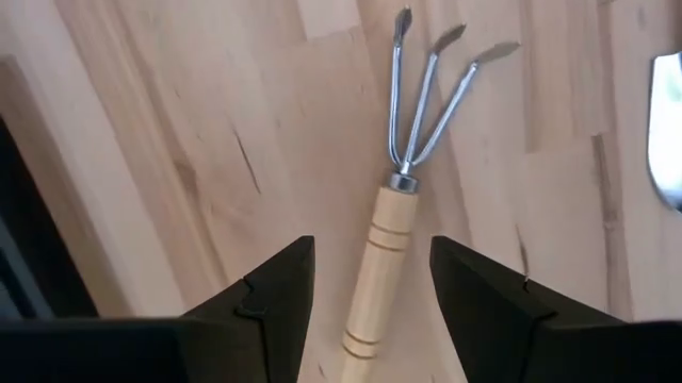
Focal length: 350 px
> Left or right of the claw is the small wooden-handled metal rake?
right
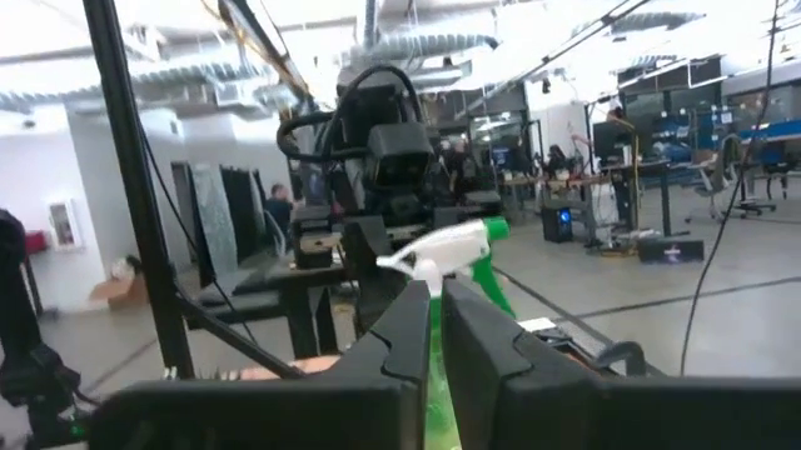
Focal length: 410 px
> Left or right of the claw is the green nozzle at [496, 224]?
right
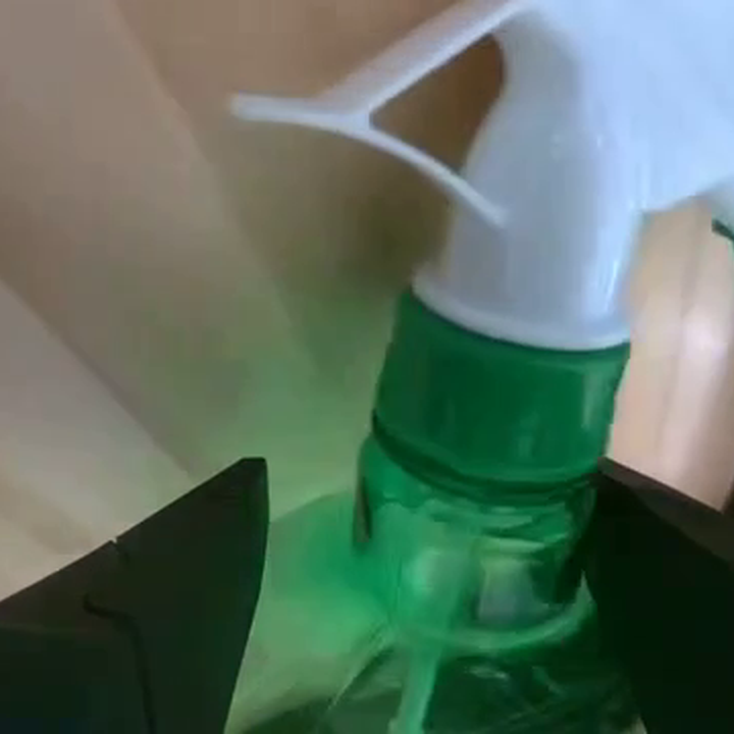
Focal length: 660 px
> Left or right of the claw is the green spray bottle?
right
